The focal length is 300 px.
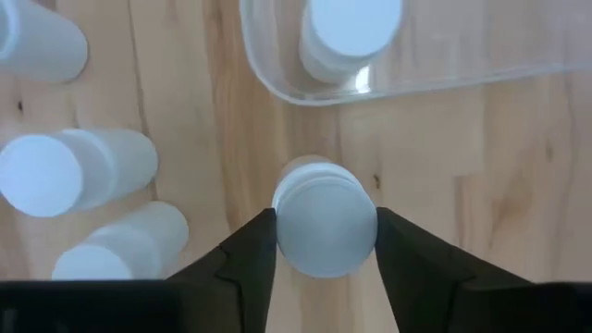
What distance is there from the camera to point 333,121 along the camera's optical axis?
19.4 centimetres

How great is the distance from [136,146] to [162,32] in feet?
0.238

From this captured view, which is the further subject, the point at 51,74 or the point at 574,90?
the point at 574,90

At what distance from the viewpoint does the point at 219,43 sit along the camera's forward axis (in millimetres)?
186

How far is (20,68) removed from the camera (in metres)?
0.151

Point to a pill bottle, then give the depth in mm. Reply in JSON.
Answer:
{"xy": [323, 217], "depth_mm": 103}

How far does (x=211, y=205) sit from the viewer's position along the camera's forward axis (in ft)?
0.655

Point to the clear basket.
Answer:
(277,83)

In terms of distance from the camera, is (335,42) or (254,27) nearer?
(335,42)

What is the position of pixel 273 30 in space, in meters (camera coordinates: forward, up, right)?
(0.186, 0.086, -0.014)

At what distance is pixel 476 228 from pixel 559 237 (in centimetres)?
6.0

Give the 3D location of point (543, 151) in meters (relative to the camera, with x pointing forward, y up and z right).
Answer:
(0.201, 0.012, 0.167)

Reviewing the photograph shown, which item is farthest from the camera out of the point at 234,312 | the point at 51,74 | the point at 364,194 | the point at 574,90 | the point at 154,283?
the point at 574,90

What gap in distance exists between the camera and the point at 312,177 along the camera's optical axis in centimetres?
10.7

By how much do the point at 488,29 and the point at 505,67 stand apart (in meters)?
0.027

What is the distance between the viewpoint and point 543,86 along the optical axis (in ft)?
0.640

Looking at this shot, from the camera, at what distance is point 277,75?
0.622ft

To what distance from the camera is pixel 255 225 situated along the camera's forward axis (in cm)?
8.9

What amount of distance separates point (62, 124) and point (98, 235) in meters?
0.096
